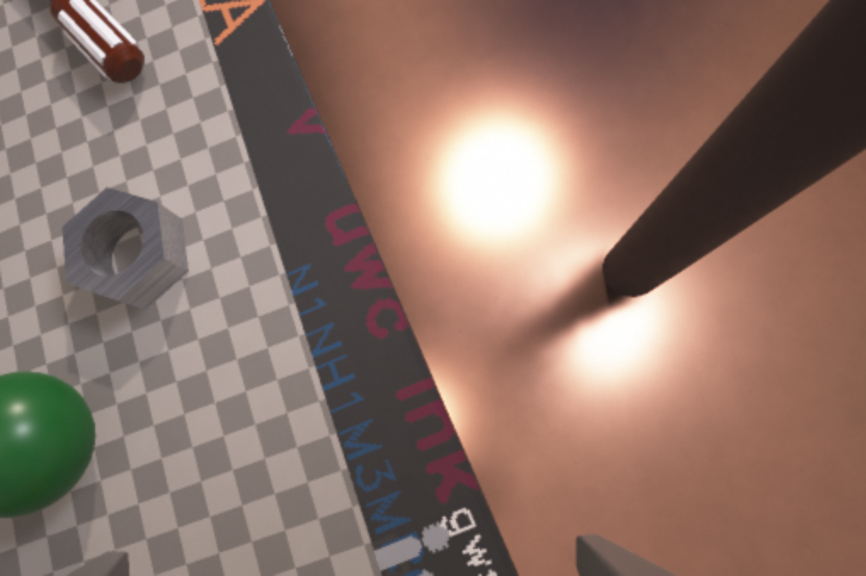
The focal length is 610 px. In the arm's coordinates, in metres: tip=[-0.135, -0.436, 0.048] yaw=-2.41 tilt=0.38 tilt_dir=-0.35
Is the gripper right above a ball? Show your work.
Ball: at (14, 444)
Where the gripper would land: (399, 500)
Error right in the picture ≈ -0.094 m
Error up in the picture ≈ 0.018 m
Picture right, in the arm's axes = (cos(yaw), sin(yaw)) = (cos(-2.41), sin(-2.41)) = (-0.744, -0.668)
Picture up, in the arm's axes = (-sin(yaw), cos(yaw)) = (0.668, -0.744)
Move = error right × picture right + error up × picture up = -0.094 × (-0.744, -0.668) + 0.018 × (0.668, -0.744) = (0.082, 0.049) m
Goal = tip + move = (-0.135, -0.436) + (0.082, 0.049) = (-0.053, -0.387) m
Distance to move = √(0.082² + 0.049²) = 0.096 m
Lined up (within 0.02 m)? 0.096 ≥ 0.02, so no
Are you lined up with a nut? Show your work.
Nut: at (102, 238)
Where the gripper would land: (399, 500)
Error right in the picture ≈ -0.092 m
Error up in the picture ≈ 0.081 m
Picture right, in the arm's axes = (cos(yaw), sin(yaw)) = (cos(-2.41), sin(-2.41)) = (-0.744, -0.668)
Picture up, in the arm's axes = (-sin(yaw), cos(yaw)) = (0.668, -0.744)
Move = error right × picture right + error up × picture up = -0.092 × (-0.744, -0.668) + 0.081 × (0.668, -0.744) = (0.123, 0.001) m
Goal = tip + move = (-0.135, -0.436) + (0.123, 0.001) = (-0.012, -0.435) m
Distance to move = √(0.123² + 0.001²) = 0.123 m
Lined up (within 0.02 m)? 0.123 ≥ 0.02, so no
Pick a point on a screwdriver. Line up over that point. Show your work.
Screwdriver: at (89, 26)
Where the gripper would land: (399, 500)
Error right in the picture ≈ -0.097 m
Error up in the picture ≈ 0.156 m
Picture right, in the arm's axes = (cos(yaw), sin(yaw)) = (cos(-2.41), sin(-2.41)) = (-0.744, -0.668)
Picture up, in the arm's axes = (-sin(yaw), cos(yaw)) = (0.668, -0.744)
Move = error right × picture right + error up × picture up = -0.097 × (-0.744, -0.668) + 0.156 × (0.668, -0.744) = (0.176, -0.051) m
Goal = tip + move = (-0.135, -0.436) + (0.176, -0.051) = (0.041, -0.487) m
Distance to move = √(0.176² + (-0.051)²) = 0.183 m
Lined up before the move (within 0.02 m)? 0.183 ≥ 0.02, so no
